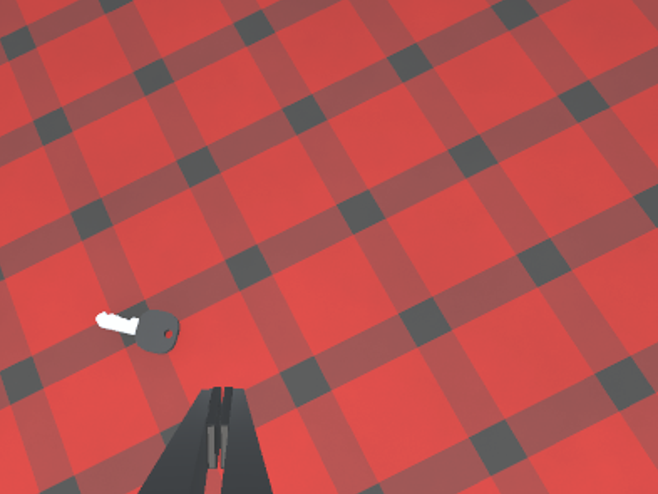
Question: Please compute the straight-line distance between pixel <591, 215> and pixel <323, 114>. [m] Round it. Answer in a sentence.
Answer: A straight line from pixel <591, 215> to pixel <323, 114> would be 0.13m long.

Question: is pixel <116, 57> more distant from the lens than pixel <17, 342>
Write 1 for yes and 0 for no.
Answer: 1

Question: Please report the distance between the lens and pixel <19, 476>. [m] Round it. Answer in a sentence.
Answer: The distance from the camera to pixel <19, 476> is 0.26m.

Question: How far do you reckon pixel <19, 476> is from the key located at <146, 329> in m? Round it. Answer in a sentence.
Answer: The distance separating pixel <19, 476> and the key located at <146, 329> is roughly 0.08m.

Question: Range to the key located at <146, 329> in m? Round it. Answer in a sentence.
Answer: The camera is separated from the key located at <146, 329> by 0.28m.

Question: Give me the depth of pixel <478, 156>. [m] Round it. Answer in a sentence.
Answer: In this image, the depth of pixel <478, 156> is roughly 0.31m.

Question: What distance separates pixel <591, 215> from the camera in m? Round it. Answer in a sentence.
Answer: The range from the camera to pixel <591, 215> is 0.30m.

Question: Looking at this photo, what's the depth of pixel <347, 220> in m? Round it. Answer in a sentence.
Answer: As far as I can tell, pixel <347, 220> is 0.30m from the camera.

